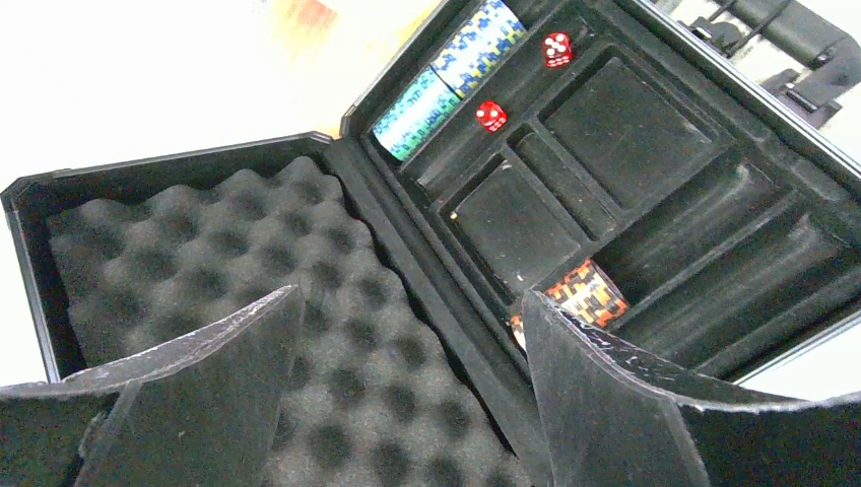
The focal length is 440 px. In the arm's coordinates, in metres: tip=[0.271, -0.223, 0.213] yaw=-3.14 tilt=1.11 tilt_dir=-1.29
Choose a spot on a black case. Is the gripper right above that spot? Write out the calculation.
Black case: at (691, 188)
Spot straight below the gripper: (547, 306)
Offset right in the picture ≈ 0.094 m
Offset up in the picture ≈ 0.072 m
Picture right, in the arm's axes = (cos(yaw), sin(yaw)) = (cos(-3.14), sin(-3.14)) = (-1.000, -0.002)
Picture up, in the arm's axes = (-sin(yaw), cos(yaw)) = (0.002, -1.000)
Move = offset right * picture right + offset up * picture up = 0.094 * (-1.000, -0.002) + 0.072 * (0.002, -1.000) = (-0.094, -0.072) m
Target = tip + move = (0.271, -0.223) + (-0.094, -0.072) = (0.177, -0.295) m
Length of the move = sqrt((-0.094)^2 + (-0.072)^2) = 0.118 m
Lined up (within 0.02 m)? 0.118 >= 0.02, so no
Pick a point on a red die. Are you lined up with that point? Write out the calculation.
Red die: at (557, 43)
Spot straight below the gripper: (547, 306)
Offset right in the picture ≈ 0.019 m
Offset up in the picture ≈ 0.184 m
Picture right, in the arm's axes = (cos(yaw), sin(yaw)) = (cos(-3.14), sin(-3.14)) = (-1.000, -0.002)
Picture up, in the arm's axes = (-sin(yaw), cos(yaw)) = (0.002, -1.000)
Move = offset right * picture right + offset up * picture up = 0.019 * (-1.000, -0.002) + 0.184 * (0.002, -1.000) = (-0.019, -0.184) m
Target = tip + move = (0.271, -0.223) + (-0.019, -0.184) = (0.252, -0.407) m
Length of the move = sqrt((-0.019)^2 + (-0.184)^2) = 0.185 m
Lined up (within 0.02 m)? 0.185 >= 0.02, so no
